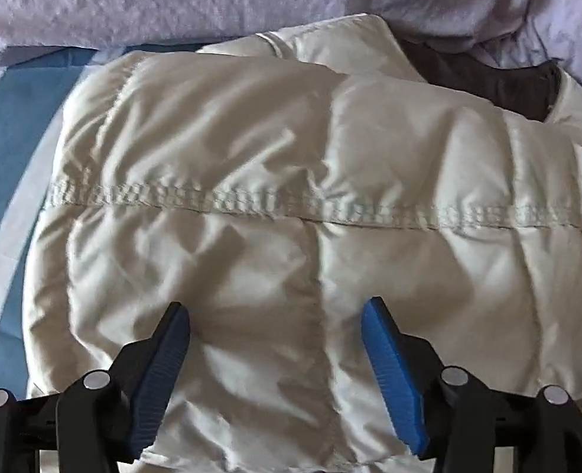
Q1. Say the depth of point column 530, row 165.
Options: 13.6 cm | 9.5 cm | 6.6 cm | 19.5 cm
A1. 13.6 cm

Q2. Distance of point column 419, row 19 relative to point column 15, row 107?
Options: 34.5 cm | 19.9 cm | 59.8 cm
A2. 34.5 cm

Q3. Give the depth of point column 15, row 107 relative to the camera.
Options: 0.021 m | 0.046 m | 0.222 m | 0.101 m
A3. 0.222 m

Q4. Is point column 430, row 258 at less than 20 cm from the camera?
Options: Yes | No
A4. Yes

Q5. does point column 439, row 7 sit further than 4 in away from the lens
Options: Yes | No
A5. Yes

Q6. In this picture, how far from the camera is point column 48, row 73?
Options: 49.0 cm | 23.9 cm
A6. 23.9 cm

